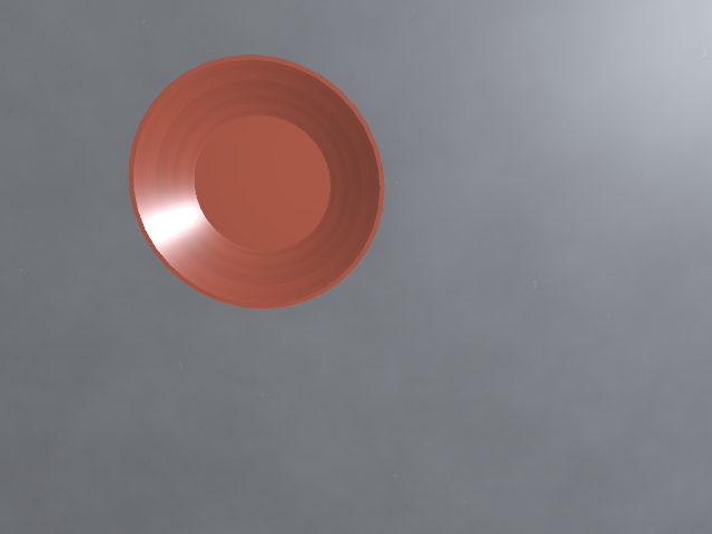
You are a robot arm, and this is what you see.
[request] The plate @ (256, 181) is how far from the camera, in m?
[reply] 0.368 m
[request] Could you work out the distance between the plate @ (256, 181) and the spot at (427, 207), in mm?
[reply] 117 mm
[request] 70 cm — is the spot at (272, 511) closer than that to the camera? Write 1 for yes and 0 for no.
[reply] 1
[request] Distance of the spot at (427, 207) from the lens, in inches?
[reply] 14.9 in
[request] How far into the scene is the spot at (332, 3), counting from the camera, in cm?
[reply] 34.3 cm
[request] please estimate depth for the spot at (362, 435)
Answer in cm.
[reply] 42.5 cm
